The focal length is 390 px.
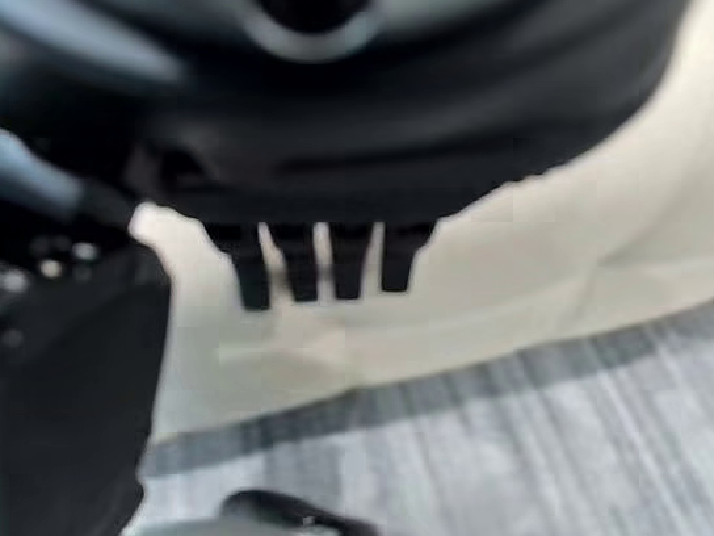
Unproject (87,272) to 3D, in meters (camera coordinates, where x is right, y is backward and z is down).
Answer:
(-0.050, -0.071, 0.001)

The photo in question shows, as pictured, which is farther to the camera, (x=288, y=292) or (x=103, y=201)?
(x=288, y=292)

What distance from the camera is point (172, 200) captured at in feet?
0.234

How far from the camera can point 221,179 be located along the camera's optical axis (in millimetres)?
65

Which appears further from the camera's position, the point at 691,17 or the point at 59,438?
the point at 691,17

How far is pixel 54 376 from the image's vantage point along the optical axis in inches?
2.81

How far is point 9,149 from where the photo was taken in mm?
63

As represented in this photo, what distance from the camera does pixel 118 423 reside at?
0.090 meters

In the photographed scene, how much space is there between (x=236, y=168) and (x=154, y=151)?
1.3cm

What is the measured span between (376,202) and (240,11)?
0.117 ft

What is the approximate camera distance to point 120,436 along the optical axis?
92mm

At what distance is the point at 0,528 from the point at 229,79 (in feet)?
0.321

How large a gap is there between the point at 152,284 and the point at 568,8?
0.280 feet

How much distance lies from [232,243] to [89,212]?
0.135 ft

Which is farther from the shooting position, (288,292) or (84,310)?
(288,292)

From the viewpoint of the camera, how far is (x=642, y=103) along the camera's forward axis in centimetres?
6.5

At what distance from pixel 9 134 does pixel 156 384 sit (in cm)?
6.2

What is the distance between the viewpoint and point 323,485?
1.567ft

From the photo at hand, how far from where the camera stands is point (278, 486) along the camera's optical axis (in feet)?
1.572

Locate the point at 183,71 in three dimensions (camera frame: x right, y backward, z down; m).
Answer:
(-0.021, -0.048, -0.023)

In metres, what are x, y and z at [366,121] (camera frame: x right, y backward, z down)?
(0.001, -0.054, -0.019)
